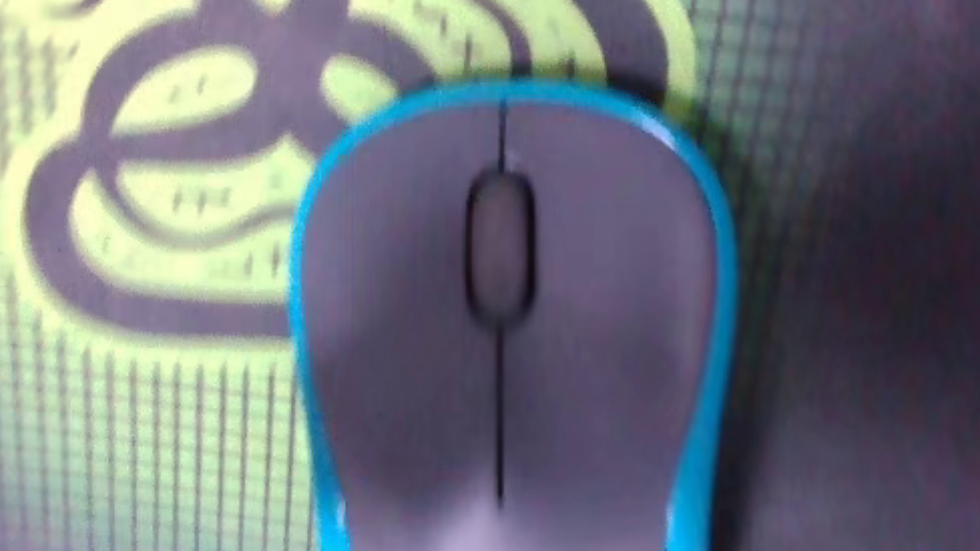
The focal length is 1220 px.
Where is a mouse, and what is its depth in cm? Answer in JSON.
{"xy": [513, 264], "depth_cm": 14.7}
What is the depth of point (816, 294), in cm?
17.4
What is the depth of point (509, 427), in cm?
15.0
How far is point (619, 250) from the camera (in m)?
0.148
